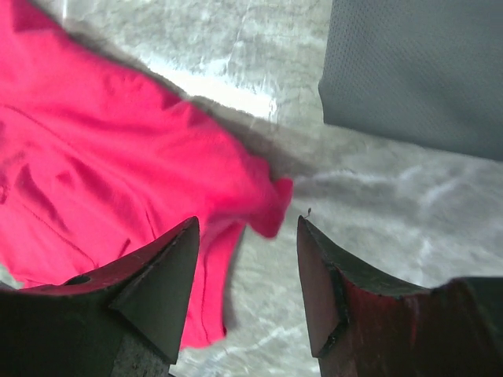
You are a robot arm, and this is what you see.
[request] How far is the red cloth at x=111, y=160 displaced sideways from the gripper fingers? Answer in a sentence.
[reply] That's 3.4 inches left.
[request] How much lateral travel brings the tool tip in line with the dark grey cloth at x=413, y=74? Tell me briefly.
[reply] Something like 2.4 inches right.
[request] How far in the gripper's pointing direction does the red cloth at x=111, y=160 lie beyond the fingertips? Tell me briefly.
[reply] About 2.1 inches, forward only.
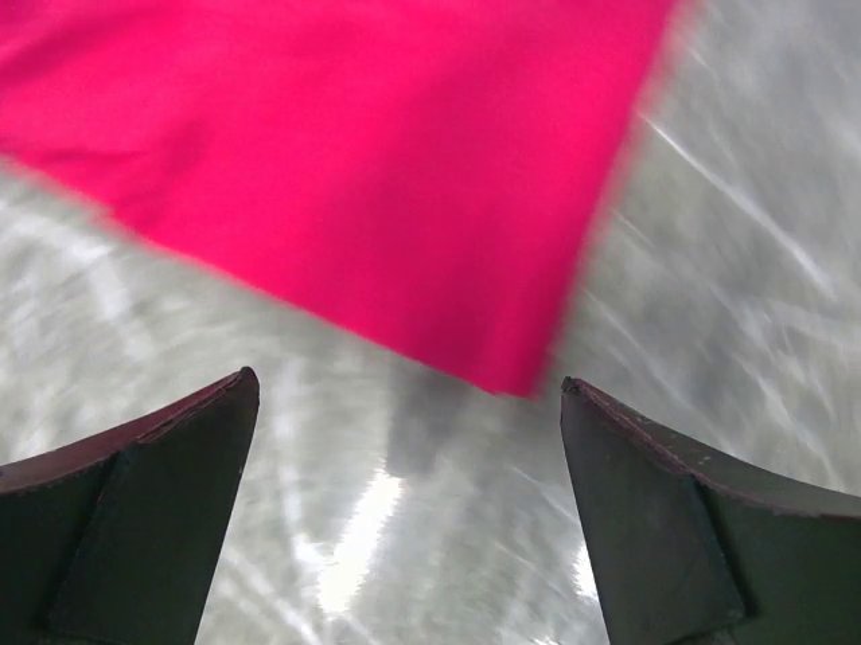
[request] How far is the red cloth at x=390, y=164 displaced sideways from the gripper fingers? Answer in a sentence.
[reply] That's 0.5 inches left.
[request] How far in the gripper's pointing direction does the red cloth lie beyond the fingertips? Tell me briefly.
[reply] About 5.4 inches, forward only.
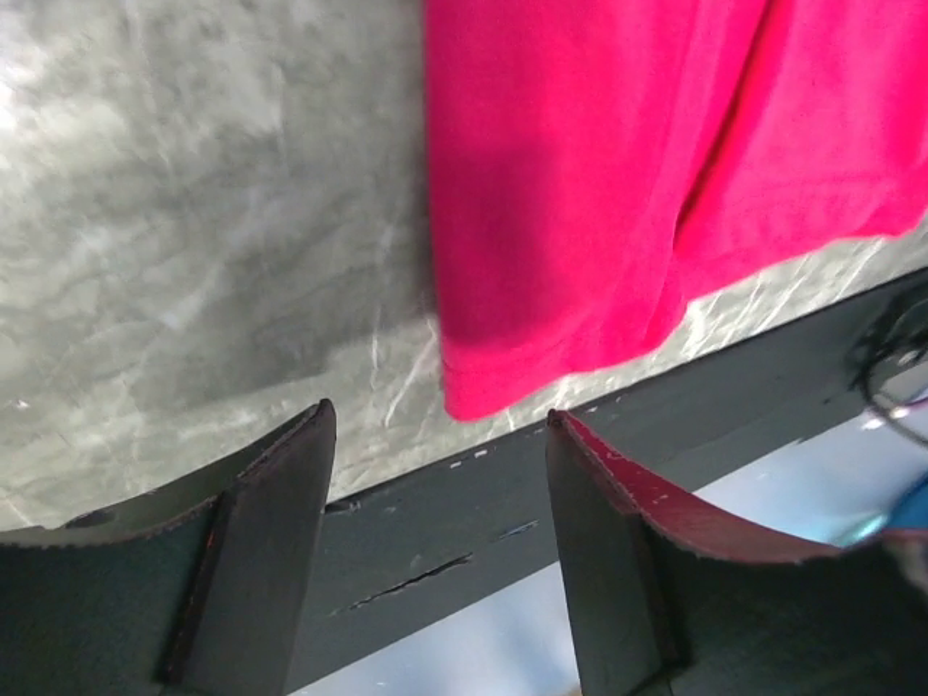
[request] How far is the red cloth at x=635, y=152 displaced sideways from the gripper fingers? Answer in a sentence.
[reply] That's 2.0 inches right.
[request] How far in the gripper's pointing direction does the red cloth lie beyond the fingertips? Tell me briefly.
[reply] About 2.0 inches, forward only.
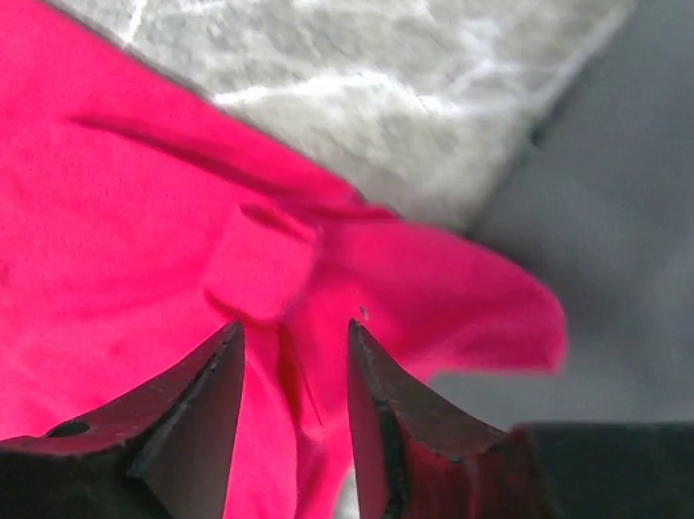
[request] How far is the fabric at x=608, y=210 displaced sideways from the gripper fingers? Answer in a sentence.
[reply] That's 3.8 inches right.
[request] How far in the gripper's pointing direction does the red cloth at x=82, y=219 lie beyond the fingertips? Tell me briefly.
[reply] About 2.2 inches, forward only.
